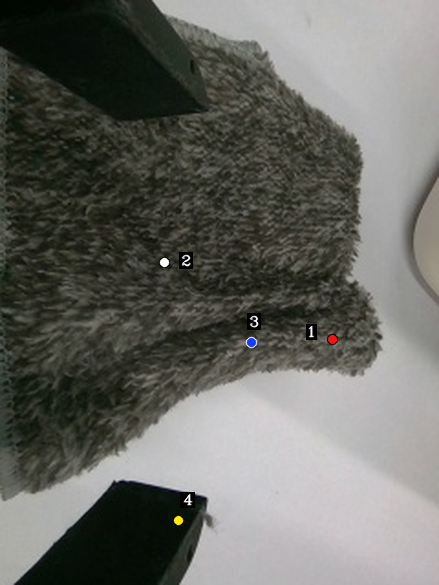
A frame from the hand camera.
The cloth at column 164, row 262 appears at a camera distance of 5 inches.
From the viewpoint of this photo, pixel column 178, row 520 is 3 inches away.
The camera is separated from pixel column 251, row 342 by 5 inches.
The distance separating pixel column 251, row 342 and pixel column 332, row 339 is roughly 1 inch.
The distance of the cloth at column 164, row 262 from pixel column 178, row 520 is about 3 inches.
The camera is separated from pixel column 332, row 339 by 5 inches.
